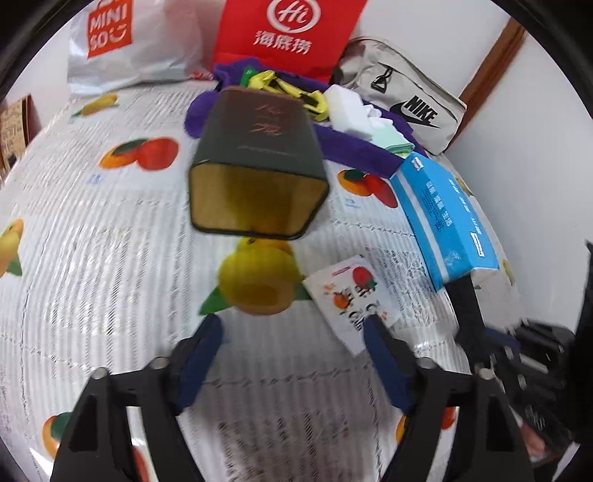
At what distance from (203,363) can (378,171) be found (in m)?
0.272

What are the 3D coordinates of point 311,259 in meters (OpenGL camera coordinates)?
(0.014, -0.001, -0.166)

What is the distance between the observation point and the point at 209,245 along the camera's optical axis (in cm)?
14.5

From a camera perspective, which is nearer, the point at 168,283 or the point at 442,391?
the point at 442,391

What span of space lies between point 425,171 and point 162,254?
0.854ft

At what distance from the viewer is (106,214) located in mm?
126

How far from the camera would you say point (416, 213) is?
0.224 meters

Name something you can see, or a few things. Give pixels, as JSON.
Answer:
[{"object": "table", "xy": [93, 241]}]

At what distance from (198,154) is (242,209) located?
0.043 meters

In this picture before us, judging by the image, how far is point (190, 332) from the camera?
113 mm

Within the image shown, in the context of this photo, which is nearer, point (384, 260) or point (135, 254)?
point (135, 254)

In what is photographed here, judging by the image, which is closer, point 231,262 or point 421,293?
point 231,262

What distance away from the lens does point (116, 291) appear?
0.352 ft

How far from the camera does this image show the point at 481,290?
0.770 ft

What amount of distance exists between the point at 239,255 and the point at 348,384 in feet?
0.365

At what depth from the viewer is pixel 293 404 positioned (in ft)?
0.364

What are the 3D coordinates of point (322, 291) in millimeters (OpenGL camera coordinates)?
(21, -23, -155)

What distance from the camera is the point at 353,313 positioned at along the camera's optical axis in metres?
0.153
